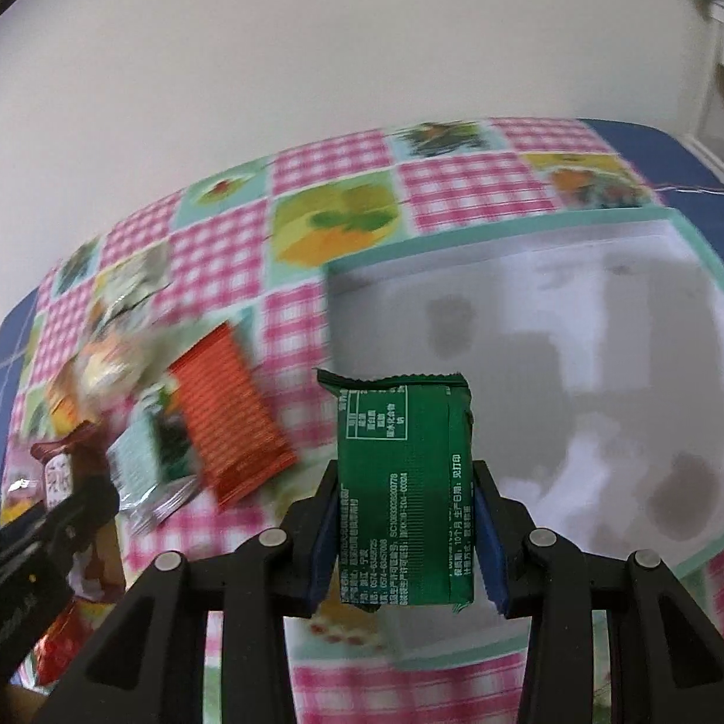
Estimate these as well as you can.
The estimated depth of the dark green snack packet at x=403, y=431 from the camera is 0.104 m.
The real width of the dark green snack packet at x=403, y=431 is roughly 0.038 m.
